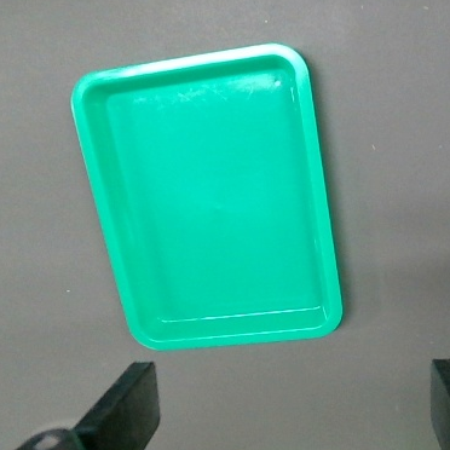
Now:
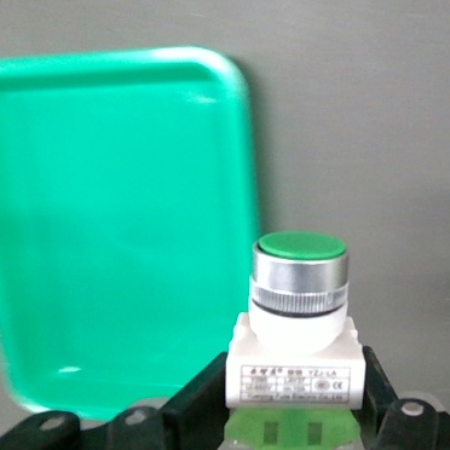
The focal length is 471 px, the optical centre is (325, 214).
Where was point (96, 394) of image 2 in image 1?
[199, 329]
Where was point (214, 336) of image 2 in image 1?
[293, 268]
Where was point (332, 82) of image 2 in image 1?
[370, 61]
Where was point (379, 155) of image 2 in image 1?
[409, 111]
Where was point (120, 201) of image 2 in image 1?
[211, 169]
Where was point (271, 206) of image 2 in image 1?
[331, 158]
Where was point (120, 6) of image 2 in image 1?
[205, 20]
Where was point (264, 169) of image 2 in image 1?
[324, 131]
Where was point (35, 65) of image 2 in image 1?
[144, 70]
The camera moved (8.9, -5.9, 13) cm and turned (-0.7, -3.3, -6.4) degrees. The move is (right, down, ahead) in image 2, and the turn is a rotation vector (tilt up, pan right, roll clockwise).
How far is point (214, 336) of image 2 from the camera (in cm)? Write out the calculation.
In image 1: (293, 268)
Lens distortion: small
Without the rotation = (293, 268) rotated by (0.7, 3.3, 6.4) degrees = (315, 260)
Shift in x = 315 − 214 = 101 px
Pixels from centre = 315 − 325 = -10 px
Depth = (focal length × move right − pixels from centre × move ahead) / shift = (471 × 8.9 − (-10) × 13) / 101 = (4191.9 − (-130)) / 101 = 4321.9 / 101 = 42.8 cm
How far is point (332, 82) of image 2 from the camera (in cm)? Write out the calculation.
In image 1: (370, 61)
Lens distortion: small
Without the rotation = (370, 61) rotated by (0.7, 3.3, 6.4) degrees = (415, 61)
Shift in x = 415 − 332 = 83 px
Pixels from centre = 415 − 325 = 90 px
Depth = (focal length × move right − pixels from centre × move ahead) / shift = (471 × 8.9 − 90 × 13) / 83 = (4191.9 − 1170) / 83 = 3021.9 / 83 = 36.4 cm
